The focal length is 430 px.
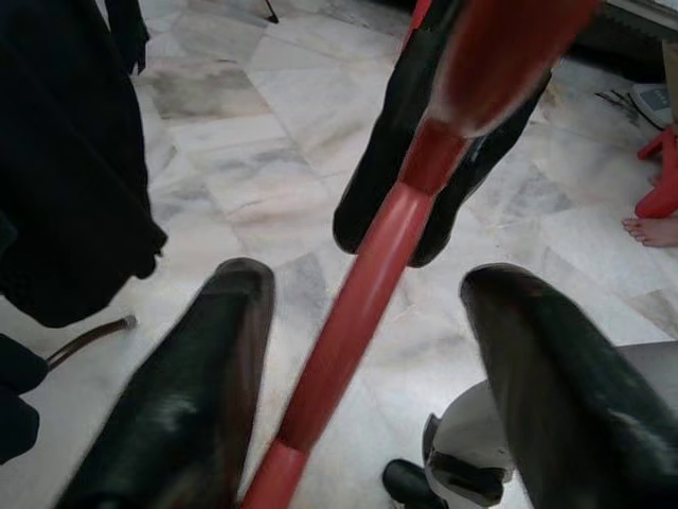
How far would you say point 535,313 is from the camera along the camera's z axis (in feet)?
0.242

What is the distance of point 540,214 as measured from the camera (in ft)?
3.907

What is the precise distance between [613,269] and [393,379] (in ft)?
2.239

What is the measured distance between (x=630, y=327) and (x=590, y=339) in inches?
45.85

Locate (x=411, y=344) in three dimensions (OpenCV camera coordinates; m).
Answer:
(0.148, 0.192, 0.924)

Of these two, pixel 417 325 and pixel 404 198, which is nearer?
pixel 404 198

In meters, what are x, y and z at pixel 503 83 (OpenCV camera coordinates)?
(0.025, -0.027, 0.067)

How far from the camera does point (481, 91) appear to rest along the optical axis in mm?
73

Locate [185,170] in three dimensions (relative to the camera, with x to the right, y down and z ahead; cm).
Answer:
(-41.5, -22.3, 113.3)

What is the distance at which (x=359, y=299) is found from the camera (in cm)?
9.0

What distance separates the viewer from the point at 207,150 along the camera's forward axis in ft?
3.869

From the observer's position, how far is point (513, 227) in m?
1.150

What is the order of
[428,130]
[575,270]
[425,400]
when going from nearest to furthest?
1. [428,130]
2. [425,400]
3. [575,270]

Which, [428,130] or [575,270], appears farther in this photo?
[575,270]

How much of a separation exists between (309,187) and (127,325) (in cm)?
54.9

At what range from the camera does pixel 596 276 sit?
3.593 feet

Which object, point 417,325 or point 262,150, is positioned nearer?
point 417,325

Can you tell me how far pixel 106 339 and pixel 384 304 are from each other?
0.937m

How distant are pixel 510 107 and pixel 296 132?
1240 millimetres

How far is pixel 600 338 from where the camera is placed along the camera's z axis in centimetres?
6.8

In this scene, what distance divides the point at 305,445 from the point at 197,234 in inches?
39.34

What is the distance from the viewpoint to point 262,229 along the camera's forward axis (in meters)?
1.053

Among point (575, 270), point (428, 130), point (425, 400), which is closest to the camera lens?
point (428, 130)
